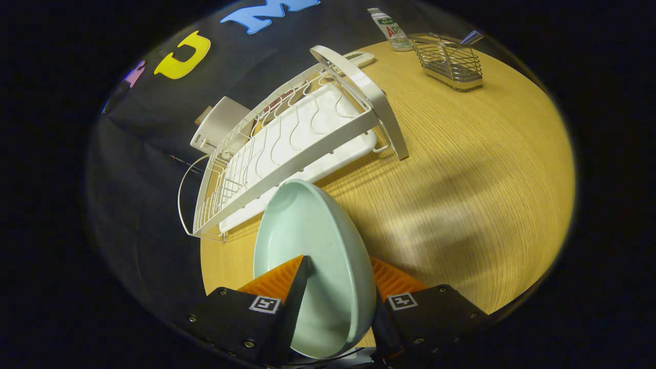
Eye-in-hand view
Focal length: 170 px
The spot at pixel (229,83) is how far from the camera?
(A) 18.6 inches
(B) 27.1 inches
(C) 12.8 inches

(A) 18.6 inches

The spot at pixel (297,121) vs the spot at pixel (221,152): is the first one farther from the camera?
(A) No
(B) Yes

(A) No

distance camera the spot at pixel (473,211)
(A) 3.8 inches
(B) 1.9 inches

(A) 3.8 inches

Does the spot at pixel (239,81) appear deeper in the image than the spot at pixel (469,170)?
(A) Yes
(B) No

(A) Yes

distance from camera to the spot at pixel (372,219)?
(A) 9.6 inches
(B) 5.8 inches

(B) 5.8 inches

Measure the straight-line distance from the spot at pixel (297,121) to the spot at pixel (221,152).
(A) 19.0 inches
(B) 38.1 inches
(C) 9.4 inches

(C) 9.4 inches

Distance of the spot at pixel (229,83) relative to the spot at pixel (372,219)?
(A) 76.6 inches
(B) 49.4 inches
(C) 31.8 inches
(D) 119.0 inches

(C) 31.8 inches

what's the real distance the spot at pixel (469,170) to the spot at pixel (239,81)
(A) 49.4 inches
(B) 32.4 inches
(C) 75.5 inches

(B) 32.4 inches

